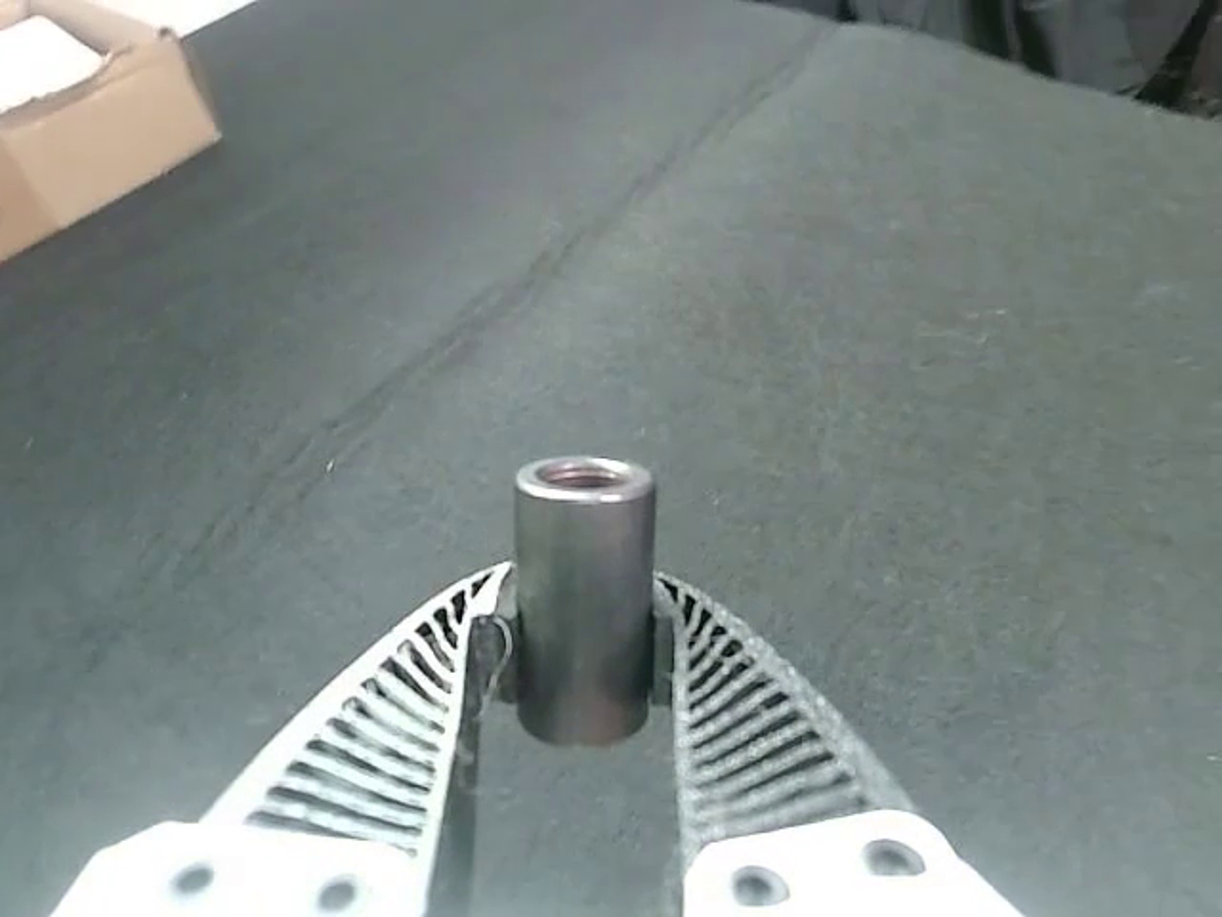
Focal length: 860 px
What's the grasp width for the upright sleeve? Answer in cm. No need to be exact. Number only. 2
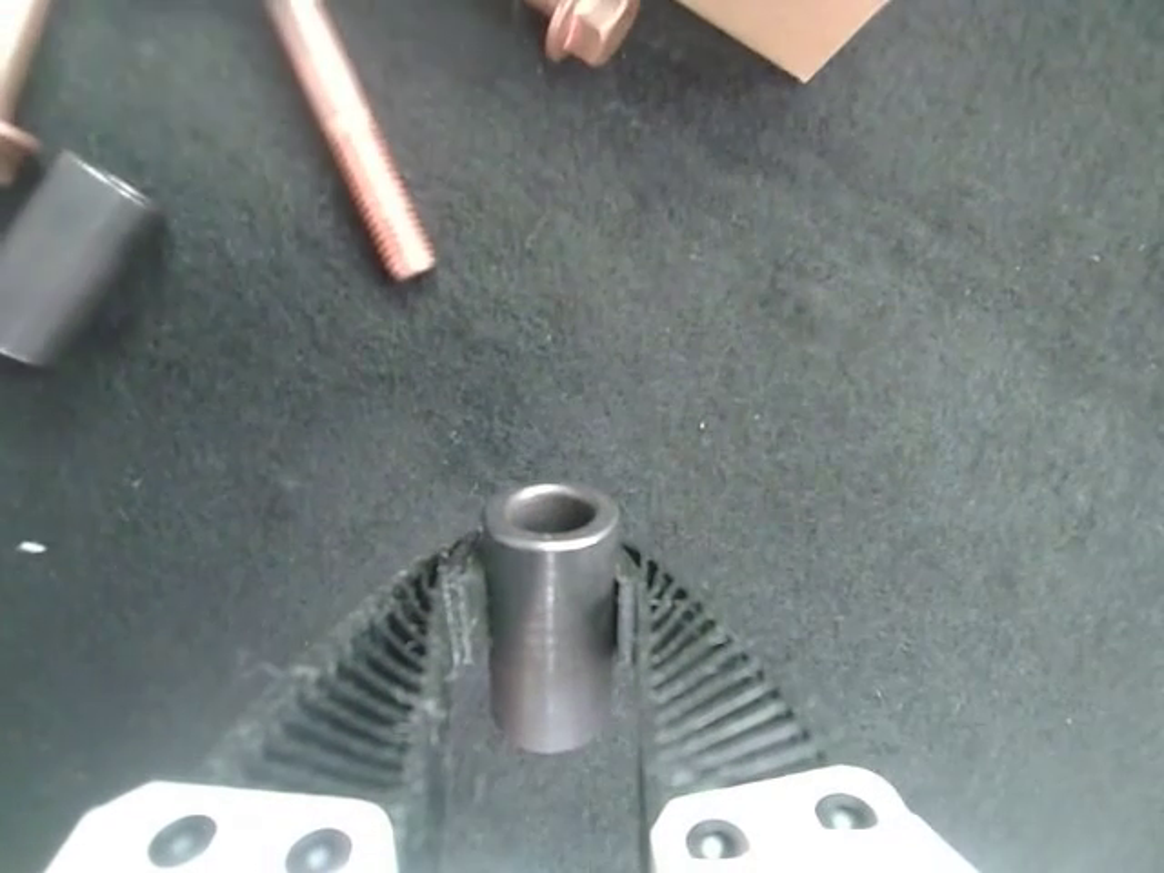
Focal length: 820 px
What's the grasp width for the dark sleeve? Answer in cm. No need to be exact. Number only. 2
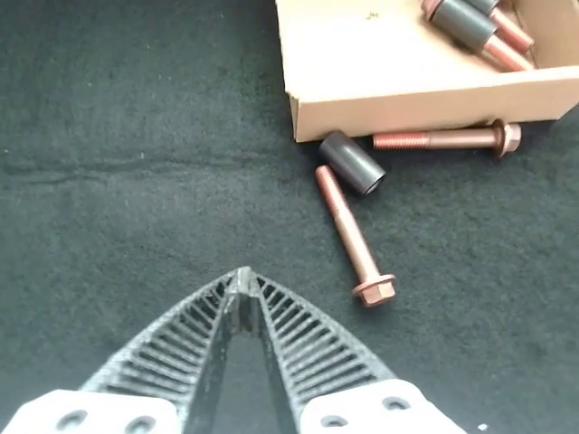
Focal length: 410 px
What's the grasp width for the loose dark sleeve? Answer in cm. No need to be exact. Number only. 2
